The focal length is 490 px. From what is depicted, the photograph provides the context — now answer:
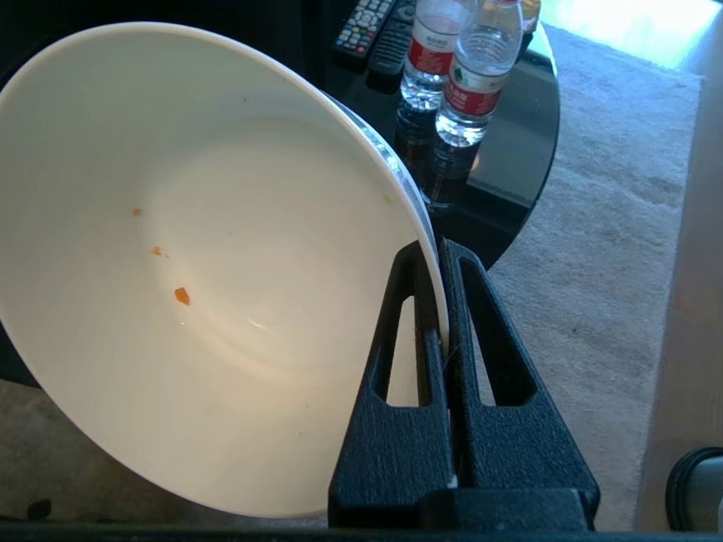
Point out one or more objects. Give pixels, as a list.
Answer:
- dish (199, 264)

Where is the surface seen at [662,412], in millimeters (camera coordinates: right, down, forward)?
(595, 280, 909)

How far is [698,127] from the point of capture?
1.26 meters

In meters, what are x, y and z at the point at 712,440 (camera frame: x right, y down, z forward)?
(0.690, 0.334, 0.892)

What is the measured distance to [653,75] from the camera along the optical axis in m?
1.33

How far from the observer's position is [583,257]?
105.2 centimetres

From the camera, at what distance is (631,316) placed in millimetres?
994

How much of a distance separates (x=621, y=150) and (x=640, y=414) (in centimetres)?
67.7

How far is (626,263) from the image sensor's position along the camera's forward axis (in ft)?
3.45

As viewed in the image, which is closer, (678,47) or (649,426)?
(649,426)

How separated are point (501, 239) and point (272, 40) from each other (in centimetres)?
40.6

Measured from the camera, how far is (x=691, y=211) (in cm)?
113.1

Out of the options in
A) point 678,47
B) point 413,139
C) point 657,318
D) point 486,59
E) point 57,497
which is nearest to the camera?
point 486,59

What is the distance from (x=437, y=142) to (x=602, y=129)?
2.823 ft

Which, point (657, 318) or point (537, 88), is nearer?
point (537, 88)

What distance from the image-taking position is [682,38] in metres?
1.42

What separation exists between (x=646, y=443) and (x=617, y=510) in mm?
143

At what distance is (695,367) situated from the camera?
954 millimetres
